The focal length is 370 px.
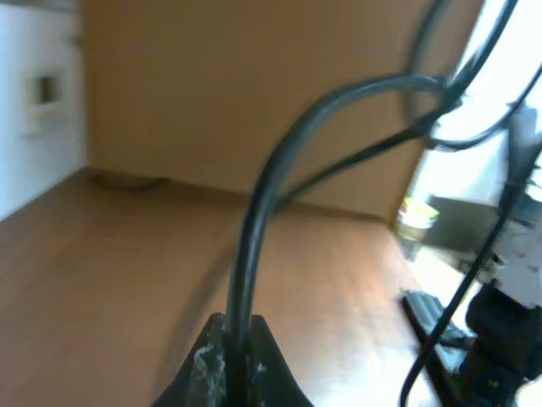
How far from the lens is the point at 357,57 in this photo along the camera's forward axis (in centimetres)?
80.9

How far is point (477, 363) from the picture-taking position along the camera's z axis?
1.462 feet

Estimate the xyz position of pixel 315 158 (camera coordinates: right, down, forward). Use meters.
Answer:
(0.108, -0.110, 0.915)

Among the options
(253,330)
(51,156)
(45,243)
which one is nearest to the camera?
(253,330)

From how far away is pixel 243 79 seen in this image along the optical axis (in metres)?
0.841

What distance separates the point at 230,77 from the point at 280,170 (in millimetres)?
802

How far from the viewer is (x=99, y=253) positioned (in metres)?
0.608

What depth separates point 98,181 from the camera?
34.24 inches

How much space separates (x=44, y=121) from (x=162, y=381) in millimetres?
607

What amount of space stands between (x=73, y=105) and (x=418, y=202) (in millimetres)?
2326

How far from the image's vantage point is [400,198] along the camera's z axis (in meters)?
0.950

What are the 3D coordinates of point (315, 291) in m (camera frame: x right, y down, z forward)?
(0.074, 0.148, 0.629)

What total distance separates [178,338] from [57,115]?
0.591 metres

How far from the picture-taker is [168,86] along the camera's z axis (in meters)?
0.857

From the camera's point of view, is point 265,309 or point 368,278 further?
point 368,278

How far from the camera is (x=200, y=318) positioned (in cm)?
51.7

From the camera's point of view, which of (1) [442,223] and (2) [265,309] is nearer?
(2) [265,309]
